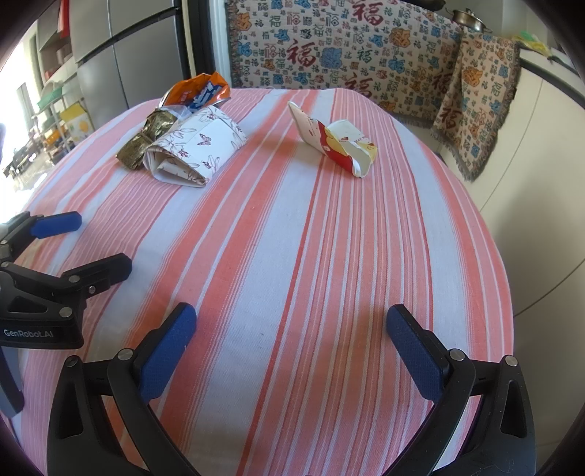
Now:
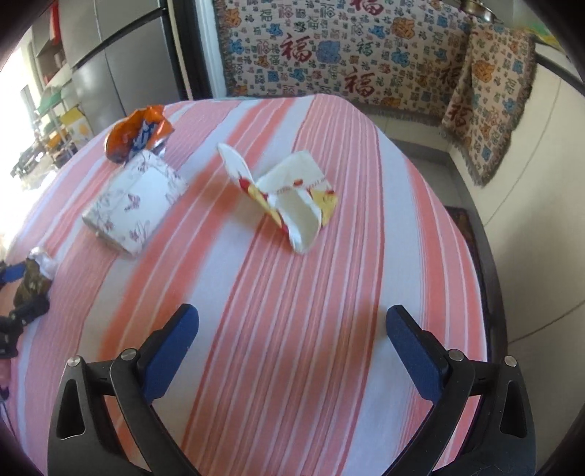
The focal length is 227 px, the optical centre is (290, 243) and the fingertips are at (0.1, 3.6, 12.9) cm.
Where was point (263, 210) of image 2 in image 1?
[324, 152]
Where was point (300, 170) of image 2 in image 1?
[345, 131]
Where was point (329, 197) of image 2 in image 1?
[371, 147]
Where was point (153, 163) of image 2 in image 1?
[220, 115]
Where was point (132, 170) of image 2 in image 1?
[202, 117]
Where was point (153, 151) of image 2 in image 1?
[217, 108]
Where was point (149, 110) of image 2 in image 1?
[213, 77]
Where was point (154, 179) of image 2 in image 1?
[221, 127]
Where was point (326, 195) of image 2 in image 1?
[369, 145]
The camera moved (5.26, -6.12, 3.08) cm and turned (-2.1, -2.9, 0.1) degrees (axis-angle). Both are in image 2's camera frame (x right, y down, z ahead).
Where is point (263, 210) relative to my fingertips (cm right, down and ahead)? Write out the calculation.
Same point in image 1: (324, 152)
Lens distortion: small
Corrected for the turn = (324, 152) rotated by (2.1, 2.9, -0.1) degrees = (336, 141)
Disparity in x = 336 - 263 = 73 px
Pixels from centre = 336 - 290 = 46 px
Depth = (focal length * move right - pixels from centre * move ahead) / disparity = (227 * 5.26 - 46 * 3.08) / 73 = (1194.02 - 141.68) / 73 = 1052.34 / 73 = 14.4 cm
Right of the camera = (x - centre x) * depth / focal length = (263 - 290) * 14.4 / 227 = -1.7 cm
Down from the camera = (y - centre y) * depth / focal length = (210 - 243) * 14.4 / 227 = -2.1 cm
Offset = (right, down, depth) - fingertips = (-1.7, -2.1, 14.4) - (0.1, 3.6, 12.9) = (-1.8, -5.7, 1.5) cm
Between the fingers? no
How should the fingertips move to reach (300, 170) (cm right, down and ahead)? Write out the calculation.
Same point in image 1: (345, 131)
Lens distortion: too large to triangulate
Depth ~ 14.9 cm
Right of the camera ~ 0.7 cm
Down from the camera ~ -5.0 cm
Offset = (right, down, depth) - fingertips = (0.7, -5.0, 14.9) - (0.1, 3.6, 12.9) = (0.6, -8.6, 2.0) cm
Between the fingers? no
